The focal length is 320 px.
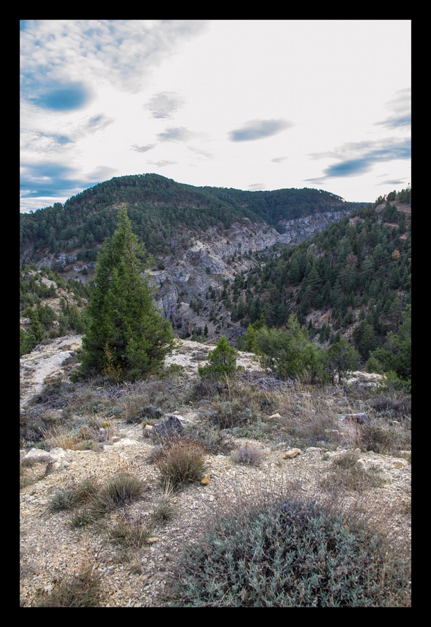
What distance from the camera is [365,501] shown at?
2.83 meters

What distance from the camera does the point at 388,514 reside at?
263 cm

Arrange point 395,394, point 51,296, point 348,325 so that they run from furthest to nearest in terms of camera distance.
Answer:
point 348,325 > point 51,296 > point 395,394

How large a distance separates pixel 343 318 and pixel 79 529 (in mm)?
40135

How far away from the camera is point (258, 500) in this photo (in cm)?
266

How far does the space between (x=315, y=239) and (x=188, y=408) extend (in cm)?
6025

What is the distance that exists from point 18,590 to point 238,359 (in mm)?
13511

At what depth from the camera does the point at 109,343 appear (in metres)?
10.7

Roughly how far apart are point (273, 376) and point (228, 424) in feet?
14.3

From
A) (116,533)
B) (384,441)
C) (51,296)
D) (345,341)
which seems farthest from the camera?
(51,296)

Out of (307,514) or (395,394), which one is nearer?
(307,514)

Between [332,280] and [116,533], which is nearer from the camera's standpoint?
[116,533]

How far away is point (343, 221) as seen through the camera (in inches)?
2311

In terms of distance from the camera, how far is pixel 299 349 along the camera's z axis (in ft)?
36.8

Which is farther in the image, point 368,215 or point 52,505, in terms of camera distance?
point 368,215

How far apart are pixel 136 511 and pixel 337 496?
1.89 meters

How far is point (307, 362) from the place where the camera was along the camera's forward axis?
9352mm

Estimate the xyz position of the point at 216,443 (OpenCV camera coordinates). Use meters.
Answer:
(0.01, 1.90, 4.68)

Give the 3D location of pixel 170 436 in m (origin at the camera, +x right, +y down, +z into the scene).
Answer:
(-0.68, 1.85, 4.82)

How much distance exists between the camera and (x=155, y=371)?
10789mm

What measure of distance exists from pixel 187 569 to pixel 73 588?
761 millimetres

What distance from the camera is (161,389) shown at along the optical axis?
8570mm

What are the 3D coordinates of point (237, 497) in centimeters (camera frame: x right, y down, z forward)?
(20, 162, 282)
